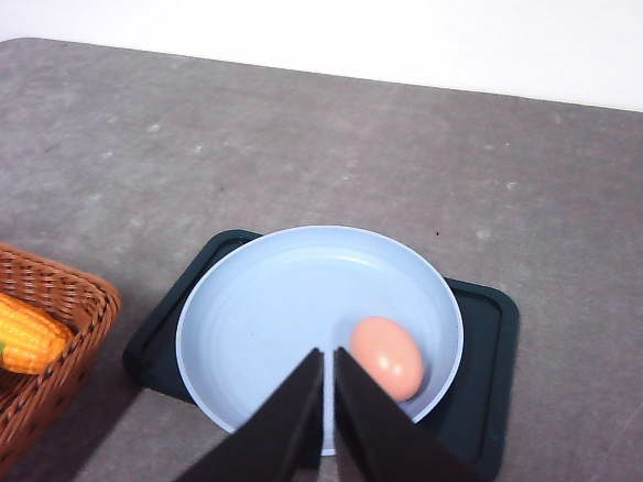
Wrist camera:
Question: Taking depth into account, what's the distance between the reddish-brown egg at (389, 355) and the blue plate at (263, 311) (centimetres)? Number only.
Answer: 11.4

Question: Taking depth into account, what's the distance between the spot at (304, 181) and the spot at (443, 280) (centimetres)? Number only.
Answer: 21.6

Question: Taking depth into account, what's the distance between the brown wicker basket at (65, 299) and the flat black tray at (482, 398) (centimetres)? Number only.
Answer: 30.1

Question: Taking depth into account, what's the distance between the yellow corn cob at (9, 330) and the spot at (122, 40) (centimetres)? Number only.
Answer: 62.8

